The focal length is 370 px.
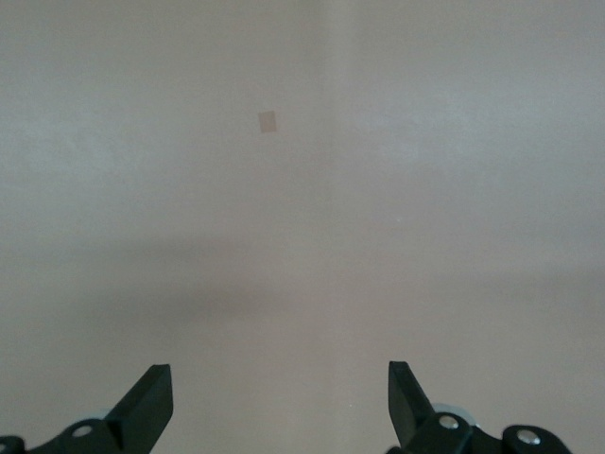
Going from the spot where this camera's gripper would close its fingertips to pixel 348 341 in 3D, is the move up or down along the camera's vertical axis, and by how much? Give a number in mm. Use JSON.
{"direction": "down", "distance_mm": 116}

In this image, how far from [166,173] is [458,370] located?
0.56 metres

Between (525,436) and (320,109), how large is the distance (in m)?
0.49

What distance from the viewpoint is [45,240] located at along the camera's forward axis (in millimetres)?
561

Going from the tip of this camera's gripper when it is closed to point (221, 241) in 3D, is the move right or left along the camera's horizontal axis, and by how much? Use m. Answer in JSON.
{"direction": "left", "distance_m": 0.118}

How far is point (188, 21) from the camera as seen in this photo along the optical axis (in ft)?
1.68

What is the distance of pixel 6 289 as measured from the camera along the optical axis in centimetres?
57.2

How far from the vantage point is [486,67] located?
0.52m

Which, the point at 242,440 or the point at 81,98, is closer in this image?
the point at 81,98

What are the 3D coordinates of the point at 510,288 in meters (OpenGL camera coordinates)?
(0.325, -0.091, -0.575)

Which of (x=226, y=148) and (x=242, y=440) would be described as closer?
(x=226, y=148)

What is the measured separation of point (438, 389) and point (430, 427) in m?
0.57

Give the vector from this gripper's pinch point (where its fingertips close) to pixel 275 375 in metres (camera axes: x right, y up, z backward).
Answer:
(-0.039, -0.173, -0.434)

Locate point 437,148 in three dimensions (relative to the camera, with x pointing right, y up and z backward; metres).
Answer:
(0.195, 0.122, -0.541)

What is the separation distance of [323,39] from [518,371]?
1.981ft

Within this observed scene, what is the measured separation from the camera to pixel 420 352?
1.943 feet

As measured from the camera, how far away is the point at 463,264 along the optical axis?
1.867 ft

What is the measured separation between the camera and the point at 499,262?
1.865ft

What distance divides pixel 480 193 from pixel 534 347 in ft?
0.89

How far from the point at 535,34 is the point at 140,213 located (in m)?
0.63

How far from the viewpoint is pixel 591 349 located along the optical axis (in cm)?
59.2

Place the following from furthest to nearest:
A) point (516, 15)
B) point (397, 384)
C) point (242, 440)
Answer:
1. point (242, 440)
2. point (516, 15)
3. point (397, 384)

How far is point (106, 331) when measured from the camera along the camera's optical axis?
58.5cm

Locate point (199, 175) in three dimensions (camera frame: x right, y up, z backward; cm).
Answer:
(-15.7, 8.3, -54.7)

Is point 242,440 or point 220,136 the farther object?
point 242,440

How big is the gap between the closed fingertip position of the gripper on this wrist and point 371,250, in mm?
417

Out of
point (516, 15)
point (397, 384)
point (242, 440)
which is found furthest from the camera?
point (242, 440)
